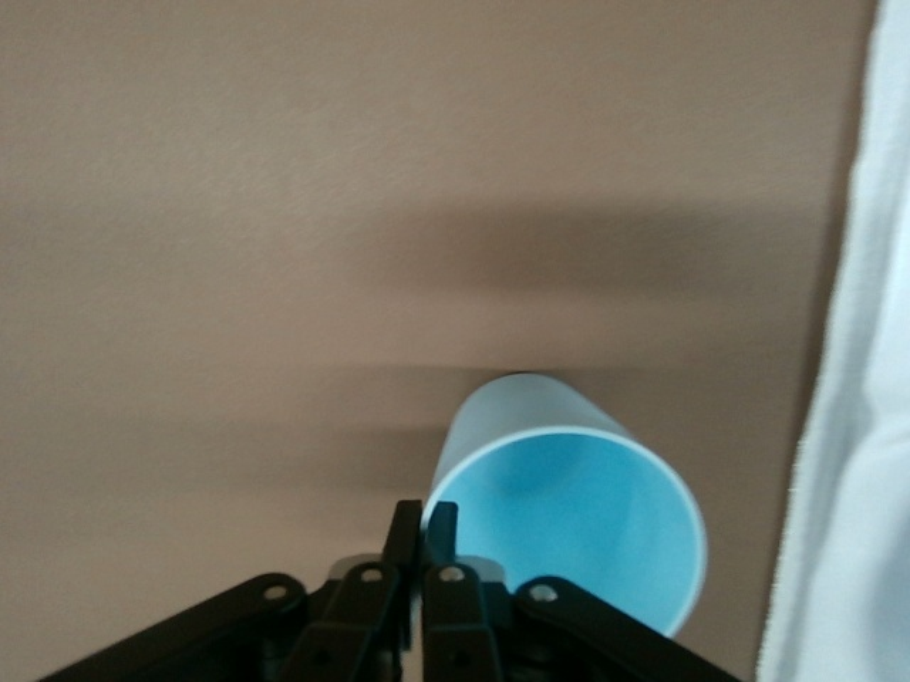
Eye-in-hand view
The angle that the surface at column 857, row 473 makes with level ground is 3 degrees.
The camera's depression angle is 78 degrees.
